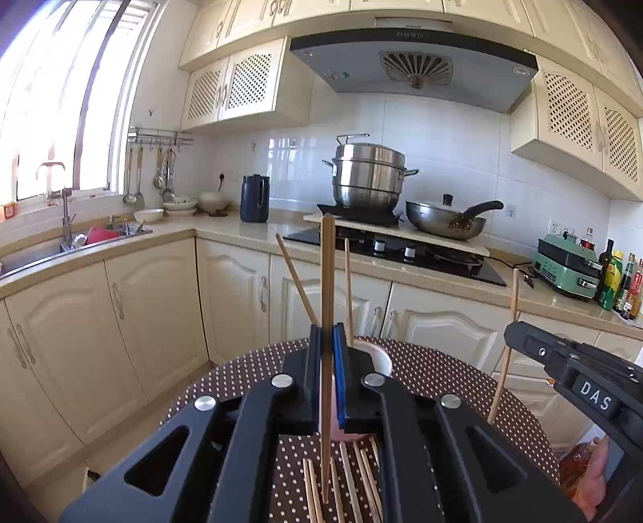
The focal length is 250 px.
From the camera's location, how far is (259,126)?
1.230 meters

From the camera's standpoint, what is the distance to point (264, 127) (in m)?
1.268

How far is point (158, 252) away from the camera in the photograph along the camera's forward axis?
2.610ft

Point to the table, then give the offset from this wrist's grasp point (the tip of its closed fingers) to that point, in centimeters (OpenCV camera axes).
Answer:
(462, 370), offset (26.6, 16.0, 26.4)

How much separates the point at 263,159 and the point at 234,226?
0.602 metres

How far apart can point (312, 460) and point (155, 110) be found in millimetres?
1701

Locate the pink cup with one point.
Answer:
[377, 356]

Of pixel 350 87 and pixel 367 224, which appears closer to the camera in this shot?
pixel 367 224

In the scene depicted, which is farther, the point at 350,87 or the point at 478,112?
the point at 350,87

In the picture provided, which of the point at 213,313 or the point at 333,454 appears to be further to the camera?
the point at 213,313

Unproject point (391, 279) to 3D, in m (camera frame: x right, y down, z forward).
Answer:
(0.189, 0.029, 0.676)

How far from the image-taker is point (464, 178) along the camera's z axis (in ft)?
3.251

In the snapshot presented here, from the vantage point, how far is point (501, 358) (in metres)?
0.593

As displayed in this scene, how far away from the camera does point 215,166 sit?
5.105 feet

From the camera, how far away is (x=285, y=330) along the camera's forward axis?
0.896 meters

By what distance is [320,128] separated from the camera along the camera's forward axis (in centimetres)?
120.8

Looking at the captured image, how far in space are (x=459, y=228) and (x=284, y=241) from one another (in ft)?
1.923

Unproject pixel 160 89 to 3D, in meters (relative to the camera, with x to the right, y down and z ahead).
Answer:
(-0.986, -1.082, 0.942)

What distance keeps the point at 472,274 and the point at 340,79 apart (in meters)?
1.032
